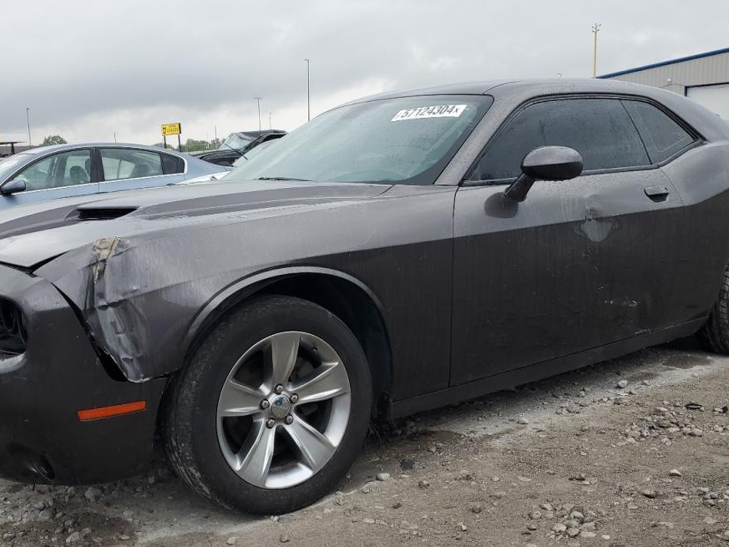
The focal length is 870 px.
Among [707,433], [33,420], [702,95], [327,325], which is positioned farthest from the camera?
[702,95]

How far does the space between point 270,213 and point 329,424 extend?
79 cm

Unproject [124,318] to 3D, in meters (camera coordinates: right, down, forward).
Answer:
(-0.72, 0.14, 2.58)

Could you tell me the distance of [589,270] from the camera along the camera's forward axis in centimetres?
388

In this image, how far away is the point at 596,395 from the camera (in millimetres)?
4346

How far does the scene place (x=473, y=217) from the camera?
3.46 meters

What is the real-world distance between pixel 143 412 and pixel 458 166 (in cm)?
164

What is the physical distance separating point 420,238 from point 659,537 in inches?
52.3

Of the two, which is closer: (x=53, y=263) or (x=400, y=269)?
(x=53, y=263)

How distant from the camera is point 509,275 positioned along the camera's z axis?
356 cm

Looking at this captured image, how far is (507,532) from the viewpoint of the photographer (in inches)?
111

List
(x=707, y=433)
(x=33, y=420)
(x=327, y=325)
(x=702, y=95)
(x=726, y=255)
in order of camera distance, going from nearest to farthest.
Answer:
1. (x=33, y=420)
2. (x=327, y=325)
3. (x=707, y=433)
4. (x=726, y=255)
5. (x=702, y=95)

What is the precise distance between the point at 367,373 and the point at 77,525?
116cm

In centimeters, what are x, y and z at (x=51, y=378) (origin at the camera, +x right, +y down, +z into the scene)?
(-93, 31, 252)

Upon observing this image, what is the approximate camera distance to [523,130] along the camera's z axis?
381 cm

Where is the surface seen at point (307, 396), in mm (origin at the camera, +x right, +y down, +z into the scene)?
(-200, 431, 3018)

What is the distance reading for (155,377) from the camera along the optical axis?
2637 mm

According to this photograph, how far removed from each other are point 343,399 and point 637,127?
7.47 ft

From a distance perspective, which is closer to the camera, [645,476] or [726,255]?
[645,476]

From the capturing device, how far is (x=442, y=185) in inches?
137

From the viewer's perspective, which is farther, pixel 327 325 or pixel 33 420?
pixel 327 325

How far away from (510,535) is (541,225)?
54.9 inches

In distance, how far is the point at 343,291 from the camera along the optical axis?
3.19 metres
